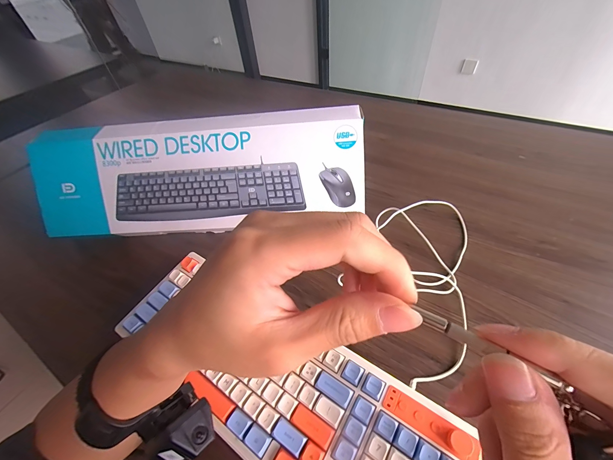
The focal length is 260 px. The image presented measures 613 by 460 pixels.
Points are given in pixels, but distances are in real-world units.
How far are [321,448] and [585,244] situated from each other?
1.512 feet

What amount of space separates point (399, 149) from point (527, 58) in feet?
6.212

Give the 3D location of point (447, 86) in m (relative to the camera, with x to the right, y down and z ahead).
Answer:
(1.043, -1.062, 1.947)

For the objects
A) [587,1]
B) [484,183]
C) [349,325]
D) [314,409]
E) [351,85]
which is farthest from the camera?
[351,85]

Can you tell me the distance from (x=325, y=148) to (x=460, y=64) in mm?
2074

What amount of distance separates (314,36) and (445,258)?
2488 millimetres

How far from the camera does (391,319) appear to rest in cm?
10.1

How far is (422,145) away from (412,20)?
5.996 feet

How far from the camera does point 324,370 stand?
0.921ft

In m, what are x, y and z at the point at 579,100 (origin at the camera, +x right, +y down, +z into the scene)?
(1.741, -0.825, 1.679)

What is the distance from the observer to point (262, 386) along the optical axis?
27.9 centimetres

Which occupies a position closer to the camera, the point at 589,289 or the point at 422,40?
the point at 589,289

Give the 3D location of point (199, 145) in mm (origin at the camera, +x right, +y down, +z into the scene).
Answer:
(-162, -129, 399)

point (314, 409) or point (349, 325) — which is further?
point (314, 409)

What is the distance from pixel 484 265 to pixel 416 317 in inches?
14.01

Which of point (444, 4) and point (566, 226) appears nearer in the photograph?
point (566, 226)

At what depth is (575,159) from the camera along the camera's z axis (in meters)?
0.528

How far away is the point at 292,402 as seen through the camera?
0.268m

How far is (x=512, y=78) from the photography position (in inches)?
70.32

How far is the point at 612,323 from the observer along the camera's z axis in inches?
12.60

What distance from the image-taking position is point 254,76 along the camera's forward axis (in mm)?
1677

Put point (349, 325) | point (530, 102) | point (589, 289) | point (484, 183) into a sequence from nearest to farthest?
1. point (349, 325)
2. point (589, 289)
3. point (484, 183)
4. point (530, 102)

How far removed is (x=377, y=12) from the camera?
1.927 metres
